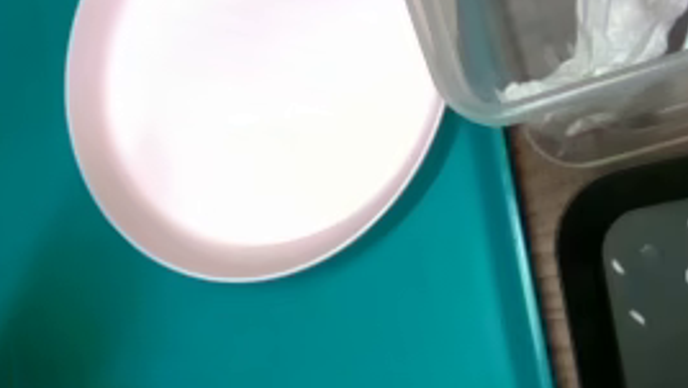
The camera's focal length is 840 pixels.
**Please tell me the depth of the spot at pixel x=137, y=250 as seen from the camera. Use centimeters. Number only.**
39.6

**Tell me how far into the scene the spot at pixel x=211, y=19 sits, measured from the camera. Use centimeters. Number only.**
38.6

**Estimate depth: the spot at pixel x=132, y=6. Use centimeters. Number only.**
39.6

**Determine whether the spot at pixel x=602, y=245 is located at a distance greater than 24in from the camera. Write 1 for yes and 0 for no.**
0

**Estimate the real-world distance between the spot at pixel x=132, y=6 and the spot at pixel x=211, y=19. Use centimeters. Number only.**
4.1

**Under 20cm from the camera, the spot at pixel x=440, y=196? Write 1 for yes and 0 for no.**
0

